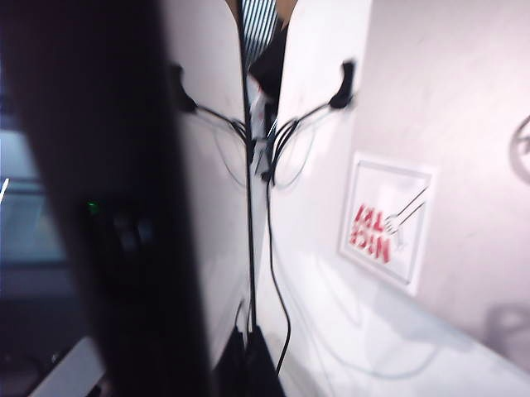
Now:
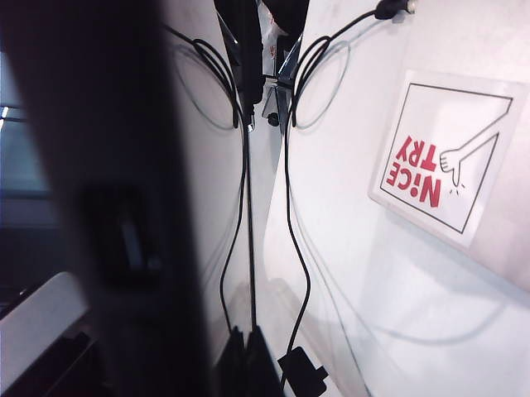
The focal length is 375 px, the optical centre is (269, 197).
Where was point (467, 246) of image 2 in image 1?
[414, 294]
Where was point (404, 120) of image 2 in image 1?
[357, 191]
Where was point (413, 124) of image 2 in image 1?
[364, 194]
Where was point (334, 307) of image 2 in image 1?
[320, 358]
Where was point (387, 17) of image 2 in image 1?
[338, 108]
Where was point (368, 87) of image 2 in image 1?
[331, 161]
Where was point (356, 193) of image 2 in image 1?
[329, 251]
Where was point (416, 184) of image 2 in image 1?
[371, 244]
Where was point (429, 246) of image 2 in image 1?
[389, 297]
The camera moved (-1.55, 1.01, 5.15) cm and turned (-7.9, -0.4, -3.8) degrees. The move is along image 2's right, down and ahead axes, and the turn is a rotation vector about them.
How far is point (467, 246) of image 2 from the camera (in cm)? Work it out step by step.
Match in image 1: (414, 294)
Lens distortion: small
With the camera's turn undone = (414, 294) rotated by (7.9, 0.4, 3.8) degrees = (408, 250)
Shift in x = 408 - 467 = -59 px
Pixels from centre = 408 - 269 = 139 px
Depth = (focal length · move right - pixels from centre · move ahead) / shift = (375 · (-1.55) - 139 · 5.15) / (-59) = (-581.25 - 715.85) / (-59) = -1297.1 / (-59) = 22.0 cm
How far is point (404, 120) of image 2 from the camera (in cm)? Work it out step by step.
Match in image 1: (357, 191)
Lens distortion: small
With the camera's turn undone = (357, 191) rotated by (7.9, 0.4, 3.8) degrees = (363, 145)
Shift in x = 363 - 404 = -41 px
Pixels from centre = 363 - 269 = 94 px
Depth = (focal length · move right - pixels from centre · move ahead) / shift = (375 · (-1.55) - 94 · 5.15) / (-41) = (-581.25 - 484.1) / (-41) = -1065.35 / (-41) = 26.0 cm
